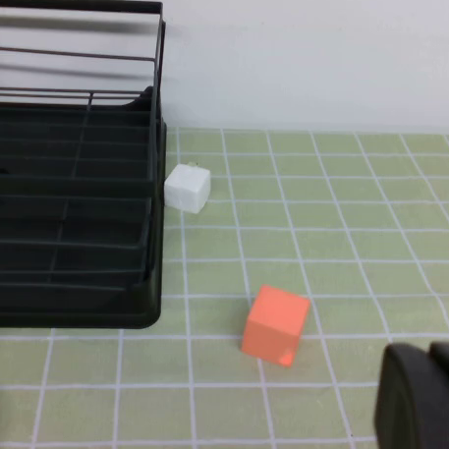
Is the orange cube at (x=276, y=323)'s width under 0.61 inches? no
Before I go further, how long is the orange cube at (x=276, y=323)? 2.0 inches
Order the orange cube at (x=276, y=323) and the white cube at (x=187, y=188) by distance to the camera: which is closest? the orange cube
What distance separates the rack from the camera? 18.2 inches
